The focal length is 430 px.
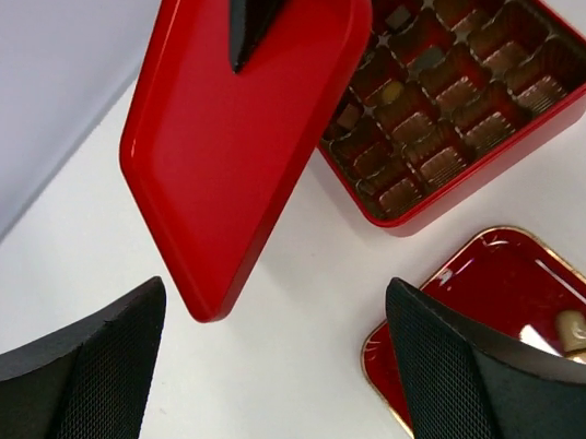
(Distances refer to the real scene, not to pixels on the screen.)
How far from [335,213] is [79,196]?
36.9cm

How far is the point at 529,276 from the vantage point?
0.316 meters

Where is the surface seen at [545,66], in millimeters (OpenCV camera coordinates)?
(184, -112, 319)

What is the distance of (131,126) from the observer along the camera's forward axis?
13.09 inches

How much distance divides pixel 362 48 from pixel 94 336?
12.8 cm

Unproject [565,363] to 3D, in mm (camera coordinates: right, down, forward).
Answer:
(51, 27, 79)

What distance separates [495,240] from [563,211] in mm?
51

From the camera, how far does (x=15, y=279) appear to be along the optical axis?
60.3 centimetres

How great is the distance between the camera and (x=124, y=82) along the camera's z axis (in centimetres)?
57.6

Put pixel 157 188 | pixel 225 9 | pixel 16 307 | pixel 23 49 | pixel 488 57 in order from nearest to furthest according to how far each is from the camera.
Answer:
pixel 225 9 → pixel 157 188 → pixel 488 57 → pixel 23 49 → pixel 16 307

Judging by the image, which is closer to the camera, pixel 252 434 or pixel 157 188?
pixel 157 188

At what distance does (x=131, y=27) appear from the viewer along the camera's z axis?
53.3 centimetres

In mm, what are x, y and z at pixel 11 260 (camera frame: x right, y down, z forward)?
(-415, 60, 617)

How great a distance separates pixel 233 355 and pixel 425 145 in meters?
0.265

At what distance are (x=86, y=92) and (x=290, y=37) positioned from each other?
0.465 metres

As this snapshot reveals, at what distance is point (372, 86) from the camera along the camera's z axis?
0.369 meters

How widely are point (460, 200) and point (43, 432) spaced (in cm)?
32.9

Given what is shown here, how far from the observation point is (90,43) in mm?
518

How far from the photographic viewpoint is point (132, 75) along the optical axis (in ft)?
1.884

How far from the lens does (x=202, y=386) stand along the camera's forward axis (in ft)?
1.407

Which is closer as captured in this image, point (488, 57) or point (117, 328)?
point (117, 328)

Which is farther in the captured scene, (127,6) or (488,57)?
(127,6)

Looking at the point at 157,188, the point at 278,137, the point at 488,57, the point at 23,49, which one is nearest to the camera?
the point at 278,137
